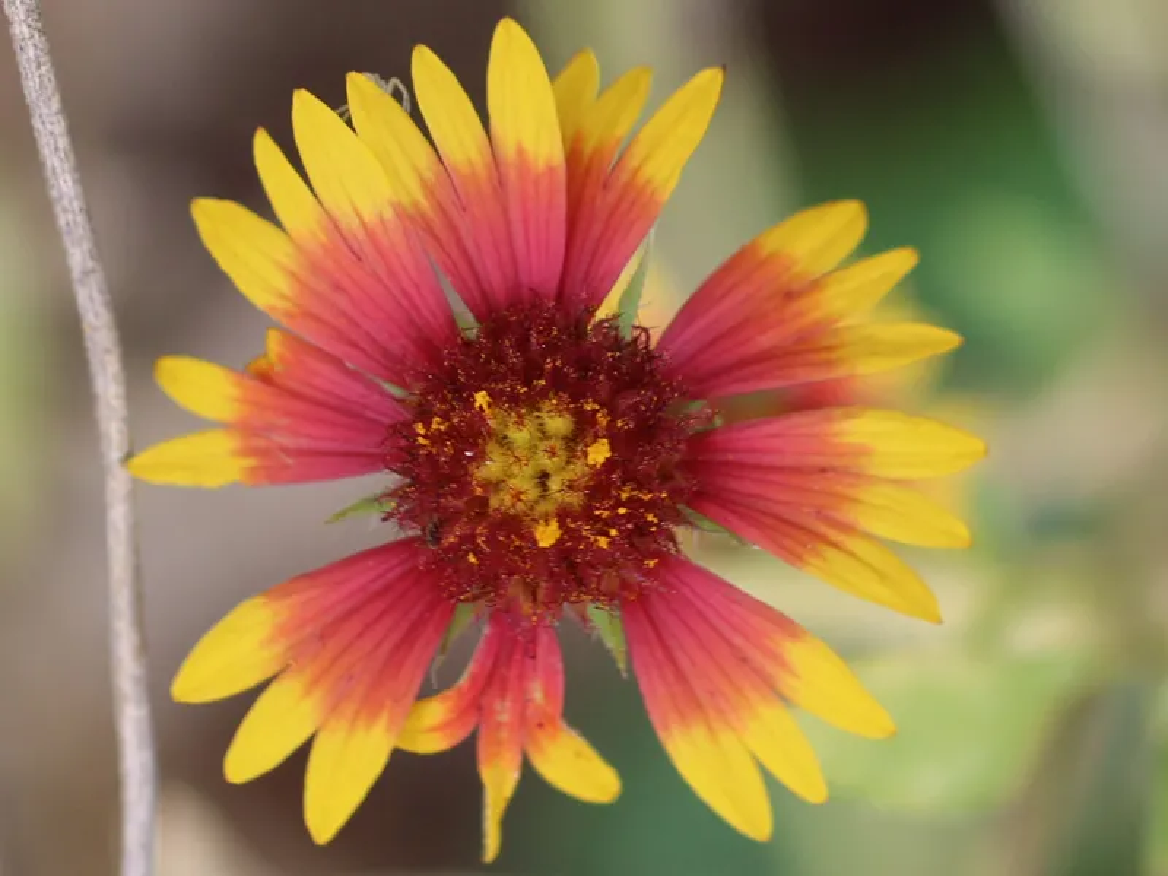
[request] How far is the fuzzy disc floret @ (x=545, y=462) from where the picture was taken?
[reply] Approx. 104 millimeters
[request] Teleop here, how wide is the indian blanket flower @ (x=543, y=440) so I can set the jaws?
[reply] Approx. 50 millimeters
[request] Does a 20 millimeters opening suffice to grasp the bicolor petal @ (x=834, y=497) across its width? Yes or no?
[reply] Yes
